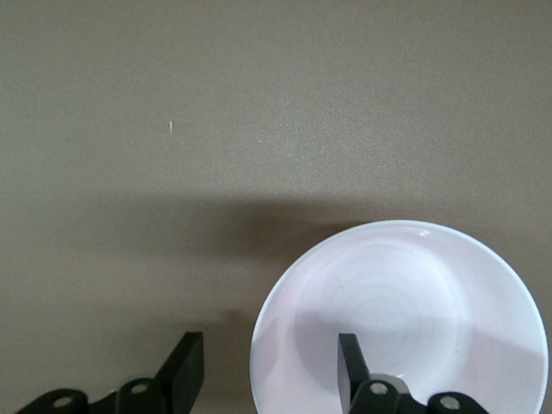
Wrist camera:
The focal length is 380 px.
> For this image, is the spot at pixel (173,148) less than 10 centimetres away from the camera? Write 1 for yes and 0 for no.
0
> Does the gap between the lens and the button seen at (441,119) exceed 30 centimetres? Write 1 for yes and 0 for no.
Not found
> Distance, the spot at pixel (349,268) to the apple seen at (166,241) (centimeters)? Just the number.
Not in view
> Find the real distance, not the image one, between the spot at pixel (454,18) and the spot at pixel (293,31). In centimeters, please. Just the number.
8.0
